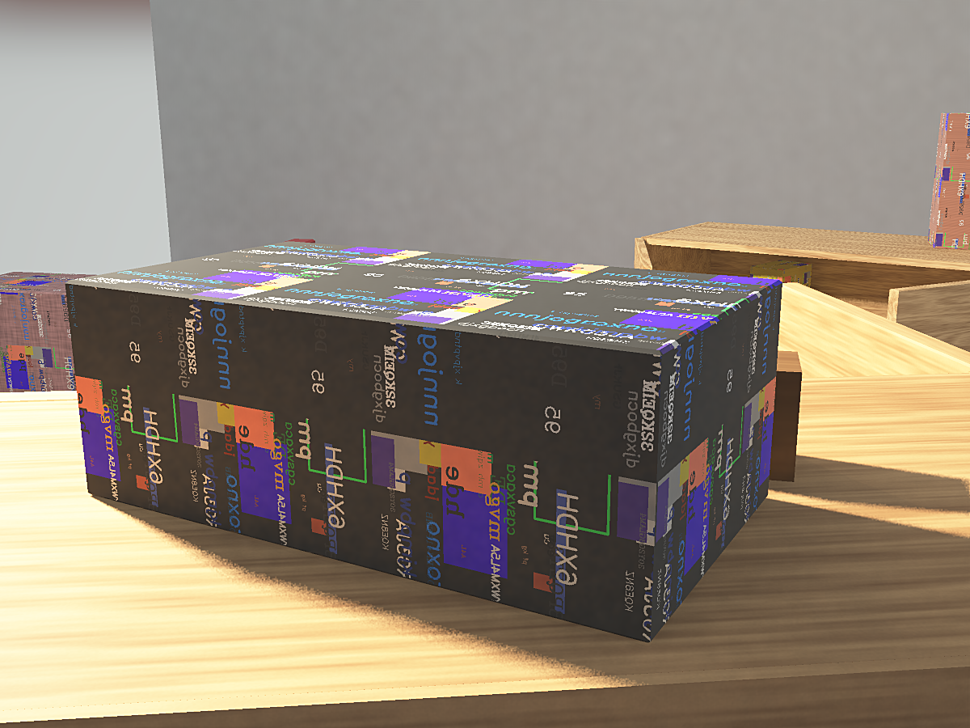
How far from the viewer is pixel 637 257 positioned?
5.161ft

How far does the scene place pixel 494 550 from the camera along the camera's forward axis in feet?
0.729

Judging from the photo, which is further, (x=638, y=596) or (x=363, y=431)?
(x=363, y=431)

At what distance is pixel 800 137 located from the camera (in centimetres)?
368.0

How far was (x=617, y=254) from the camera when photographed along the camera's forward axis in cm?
421.7

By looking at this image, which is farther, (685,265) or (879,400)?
(685,265)

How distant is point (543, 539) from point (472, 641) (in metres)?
0.026

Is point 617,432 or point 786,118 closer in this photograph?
point 617,432

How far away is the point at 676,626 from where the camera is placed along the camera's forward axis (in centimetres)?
21.5

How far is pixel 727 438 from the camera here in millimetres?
240

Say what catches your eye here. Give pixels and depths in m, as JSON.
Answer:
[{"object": "box", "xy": [440, 415], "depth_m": 0.221}]

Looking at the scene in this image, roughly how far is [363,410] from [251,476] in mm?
42

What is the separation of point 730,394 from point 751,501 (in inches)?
1.75

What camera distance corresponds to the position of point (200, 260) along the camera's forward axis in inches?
12.09

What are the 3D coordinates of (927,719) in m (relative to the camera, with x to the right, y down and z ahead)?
(0.088, 0.071, 0.202)

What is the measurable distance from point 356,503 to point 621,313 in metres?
0.076

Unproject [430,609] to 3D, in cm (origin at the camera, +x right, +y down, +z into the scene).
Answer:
(-1.2, 5.4, 22.3)

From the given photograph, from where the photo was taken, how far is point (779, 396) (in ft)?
0.957
